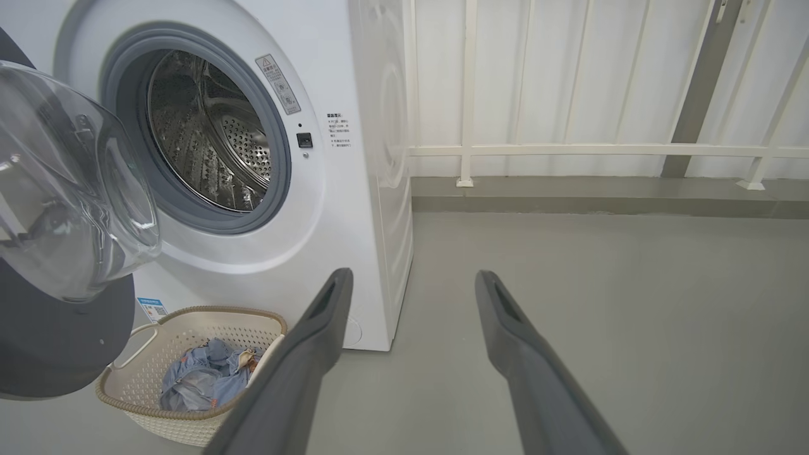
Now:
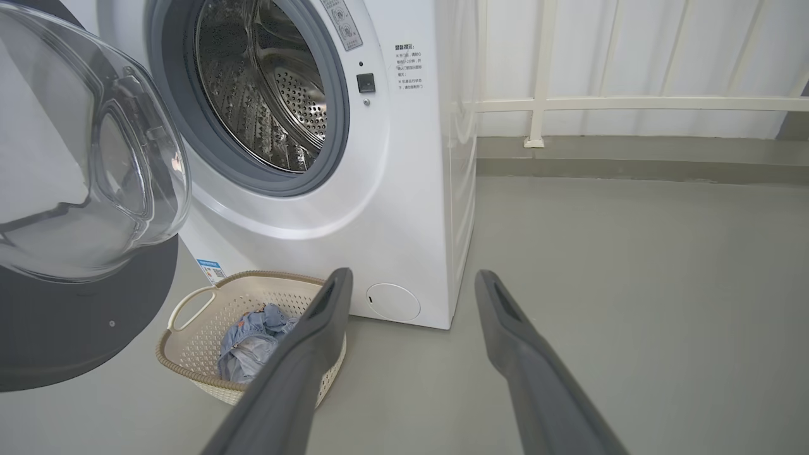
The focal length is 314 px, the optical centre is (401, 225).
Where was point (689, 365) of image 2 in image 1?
[587, 367]
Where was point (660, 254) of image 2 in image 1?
[567, 276]
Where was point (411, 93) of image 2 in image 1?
[341, 150]
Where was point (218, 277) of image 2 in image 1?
[160, 314]
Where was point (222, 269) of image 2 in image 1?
[164, 307]
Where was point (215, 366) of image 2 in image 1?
[156, 404]
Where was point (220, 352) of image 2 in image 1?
[162, 390]
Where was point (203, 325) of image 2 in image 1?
[144, 362]
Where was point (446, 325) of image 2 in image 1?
[386, 347]
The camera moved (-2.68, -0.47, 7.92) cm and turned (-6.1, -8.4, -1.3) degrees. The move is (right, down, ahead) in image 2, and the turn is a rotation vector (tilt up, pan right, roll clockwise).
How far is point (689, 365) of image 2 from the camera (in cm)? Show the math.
In image 1: (587, 367)
Lens distortion: too large to triangulate
Estimated depth ≈ 47.8 cm
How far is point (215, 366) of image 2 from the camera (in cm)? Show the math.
In image 1: (156, 404)
Lens distortion: too large to triangulate
Estimated depth ≈ 56.9 cm
